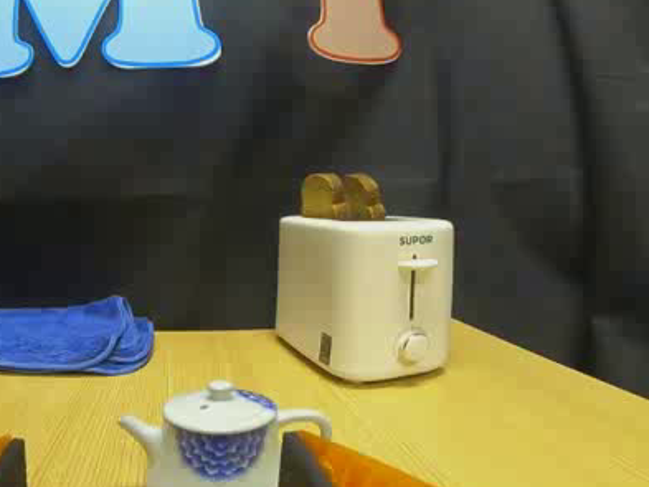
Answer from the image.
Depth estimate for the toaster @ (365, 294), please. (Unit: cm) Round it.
46 cm
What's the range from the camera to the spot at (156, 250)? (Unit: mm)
628 mm
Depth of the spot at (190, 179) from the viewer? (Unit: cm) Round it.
63 cm
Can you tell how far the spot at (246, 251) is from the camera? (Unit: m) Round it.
0.67 m
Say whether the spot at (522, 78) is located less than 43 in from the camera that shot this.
yes
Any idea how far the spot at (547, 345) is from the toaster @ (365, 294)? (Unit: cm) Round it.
41 cm
